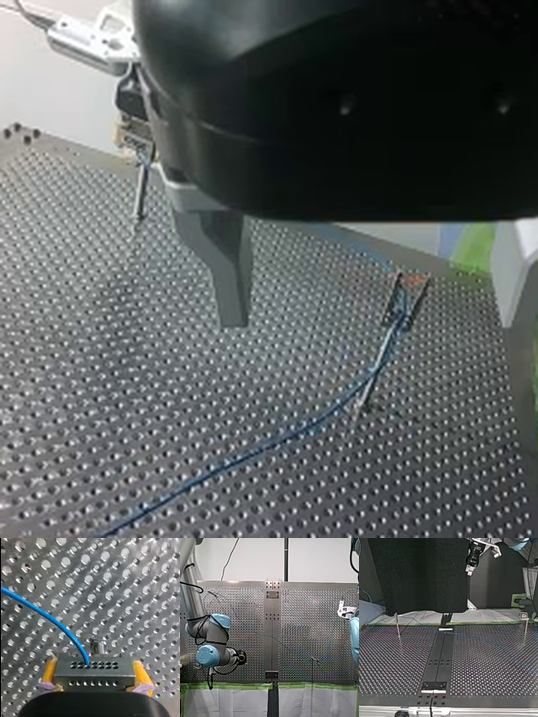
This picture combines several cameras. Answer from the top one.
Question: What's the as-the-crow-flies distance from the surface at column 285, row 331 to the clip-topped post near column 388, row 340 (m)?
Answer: 0.160

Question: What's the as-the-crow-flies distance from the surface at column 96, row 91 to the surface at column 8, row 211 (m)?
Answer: 0.710

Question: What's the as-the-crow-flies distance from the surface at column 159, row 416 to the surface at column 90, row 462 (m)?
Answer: 0.083

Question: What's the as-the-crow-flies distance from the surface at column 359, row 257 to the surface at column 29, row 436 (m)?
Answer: 0.549

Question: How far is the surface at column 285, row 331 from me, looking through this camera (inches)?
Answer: 33.3

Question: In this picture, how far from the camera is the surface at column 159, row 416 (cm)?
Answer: 68.4

